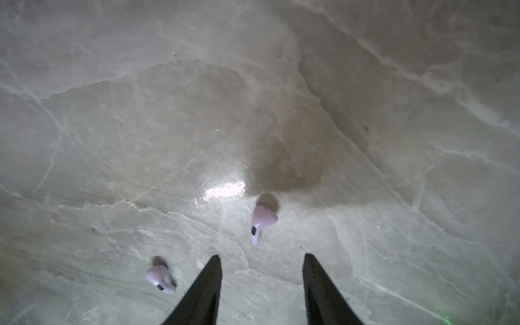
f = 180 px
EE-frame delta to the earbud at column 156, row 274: left: 8.5 cm, then down: 5.6 cm, then forward: 3.2 cm
